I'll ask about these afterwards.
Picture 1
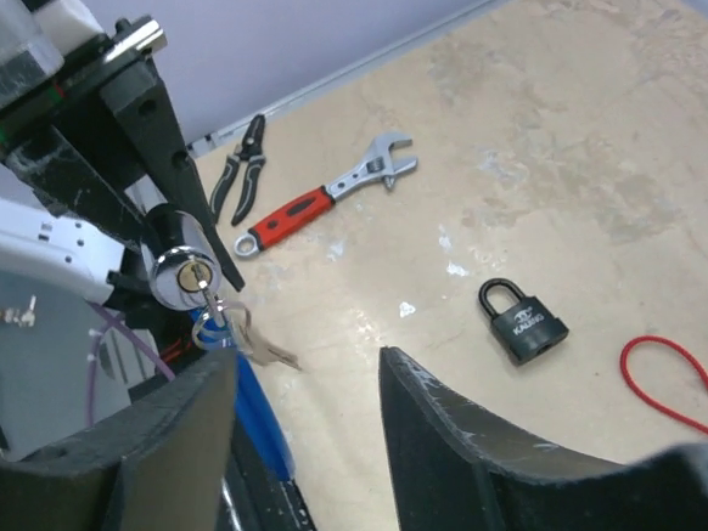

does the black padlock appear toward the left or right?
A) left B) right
B) right
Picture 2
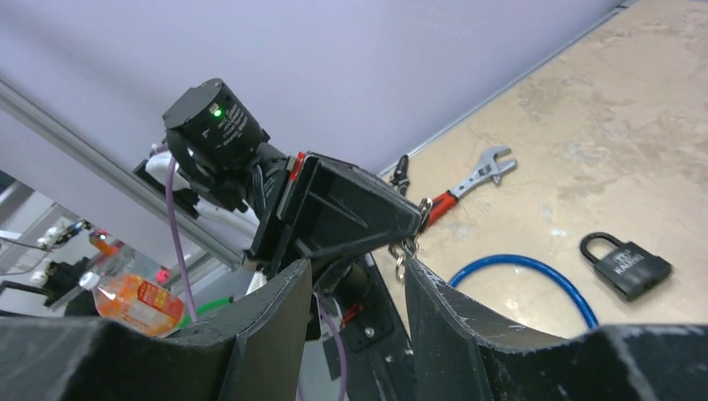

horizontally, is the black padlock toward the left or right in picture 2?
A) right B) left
A) right
